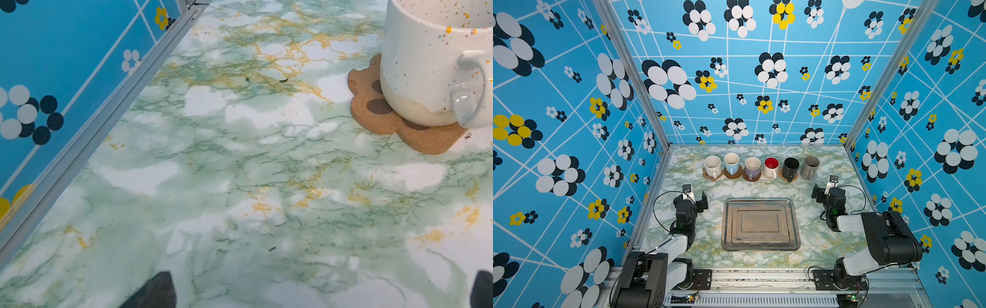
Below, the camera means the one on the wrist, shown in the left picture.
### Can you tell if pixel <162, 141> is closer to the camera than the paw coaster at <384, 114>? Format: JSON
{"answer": false}

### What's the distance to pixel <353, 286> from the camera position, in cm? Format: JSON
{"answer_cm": 18.8}

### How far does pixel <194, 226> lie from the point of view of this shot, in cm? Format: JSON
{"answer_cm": 23.9}

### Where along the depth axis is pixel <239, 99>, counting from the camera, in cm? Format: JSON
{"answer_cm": 31.0}

